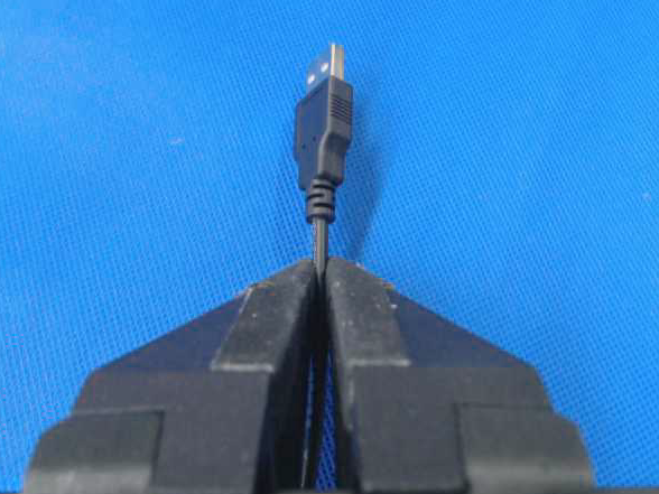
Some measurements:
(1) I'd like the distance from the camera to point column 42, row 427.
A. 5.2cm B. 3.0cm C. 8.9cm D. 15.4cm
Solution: D
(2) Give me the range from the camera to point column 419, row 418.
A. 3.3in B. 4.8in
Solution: A
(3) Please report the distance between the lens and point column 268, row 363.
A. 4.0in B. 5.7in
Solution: A
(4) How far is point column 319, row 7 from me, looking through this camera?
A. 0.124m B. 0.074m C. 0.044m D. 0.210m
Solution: D
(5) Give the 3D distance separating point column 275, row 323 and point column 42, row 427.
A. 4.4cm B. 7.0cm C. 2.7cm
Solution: B
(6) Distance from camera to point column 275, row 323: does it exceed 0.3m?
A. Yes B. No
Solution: B
